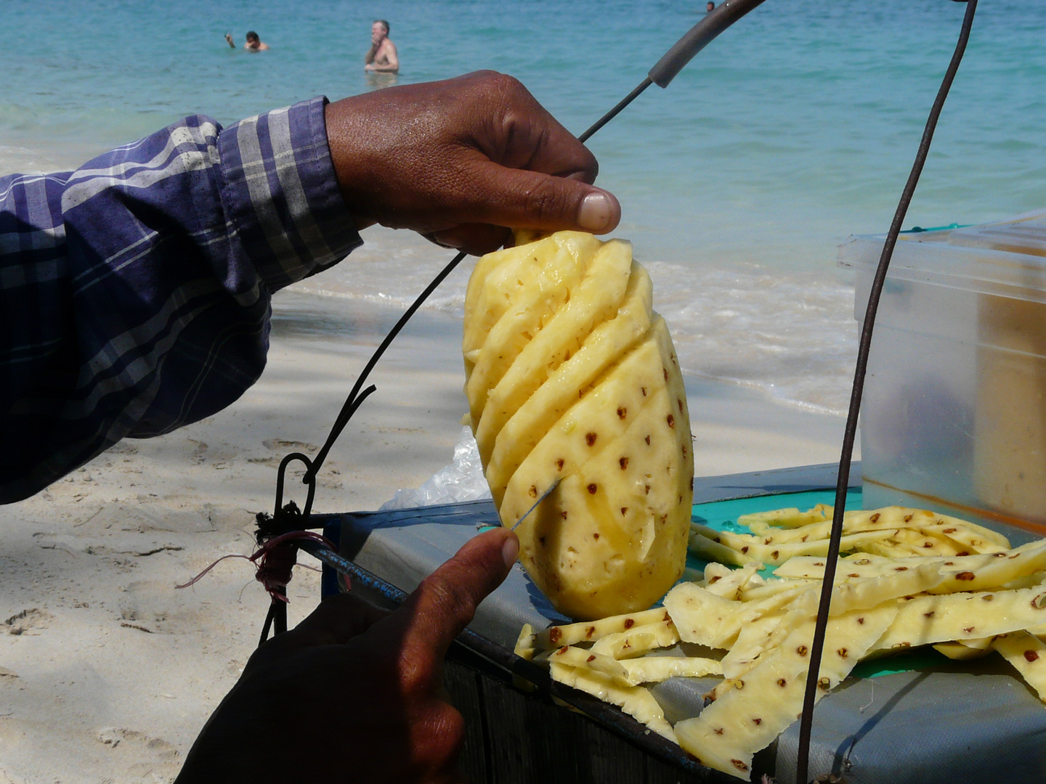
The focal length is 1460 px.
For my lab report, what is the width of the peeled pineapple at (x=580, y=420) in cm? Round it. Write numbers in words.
Eight centimetres
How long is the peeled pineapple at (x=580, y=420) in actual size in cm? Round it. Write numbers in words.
Fifteen centimetres
